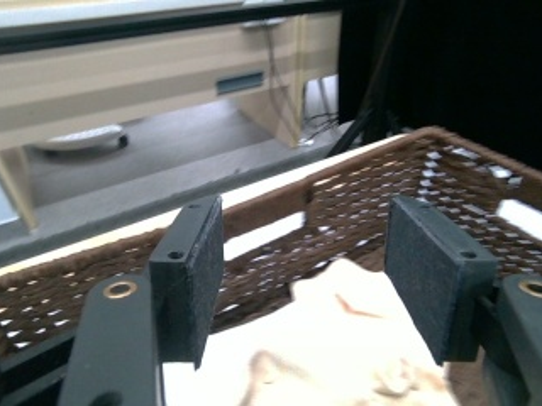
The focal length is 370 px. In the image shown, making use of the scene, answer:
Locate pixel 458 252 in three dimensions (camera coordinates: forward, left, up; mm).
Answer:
(73, -37, -10)

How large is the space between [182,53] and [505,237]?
51.60 inches

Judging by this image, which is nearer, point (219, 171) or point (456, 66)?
point (456, 66)

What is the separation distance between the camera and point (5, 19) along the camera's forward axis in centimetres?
96.5

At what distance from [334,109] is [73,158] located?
1.342 m

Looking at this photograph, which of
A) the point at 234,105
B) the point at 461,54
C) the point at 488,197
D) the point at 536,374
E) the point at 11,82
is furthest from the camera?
the point at 234,105

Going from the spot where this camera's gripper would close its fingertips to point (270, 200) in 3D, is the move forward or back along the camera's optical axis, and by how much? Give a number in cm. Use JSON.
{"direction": "forward", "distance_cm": 16.9}

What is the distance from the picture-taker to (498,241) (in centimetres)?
32.4

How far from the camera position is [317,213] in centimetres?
31.8

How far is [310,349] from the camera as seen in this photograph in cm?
26.5

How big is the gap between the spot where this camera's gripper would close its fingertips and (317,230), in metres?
0.216

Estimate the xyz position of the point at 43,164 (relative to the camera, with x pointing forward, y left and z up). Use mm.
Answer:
(1756, 1101, 184)

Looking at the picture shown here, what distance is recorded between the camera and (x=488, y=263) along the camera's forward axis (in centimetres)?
7.0

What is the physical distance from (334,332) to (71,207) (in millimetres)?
1491

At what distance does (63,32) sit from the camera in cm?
86.8

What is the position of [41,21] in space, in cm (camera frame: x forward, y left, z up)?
(100.7, 63.7, 50.6)

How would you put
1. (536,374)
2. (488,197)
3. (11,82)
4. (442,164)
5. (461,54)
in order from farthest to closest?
1. (461,54)
2. (11,82)
3. (442,164)
4. (488,197)
5. (536,374)

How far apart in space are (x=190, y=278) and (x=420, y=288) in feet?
0.172

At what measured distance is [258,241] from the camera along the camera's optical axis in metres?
0.326

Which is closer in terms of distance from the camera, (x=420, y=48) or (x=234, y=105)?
(x=420, y=48)

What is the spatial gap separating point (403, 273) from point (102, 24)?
1044mm

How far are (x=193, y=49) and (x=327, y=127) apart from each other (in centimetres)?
82.5

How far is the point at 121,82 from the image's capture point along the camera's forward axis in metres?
1.313

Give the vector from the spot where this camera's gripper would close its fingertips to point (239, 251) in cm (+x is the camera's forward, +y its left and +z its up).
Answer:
(19.1, 3.5, -3.2)

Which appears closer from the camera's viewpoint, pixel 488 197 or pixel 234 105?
pixel 488 197

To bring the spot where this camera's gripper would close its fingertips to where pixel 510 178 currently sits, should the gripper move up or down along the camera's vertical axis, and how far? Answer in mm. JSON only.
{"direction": "up", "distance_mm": 28}

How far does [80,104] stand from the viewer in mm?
1284
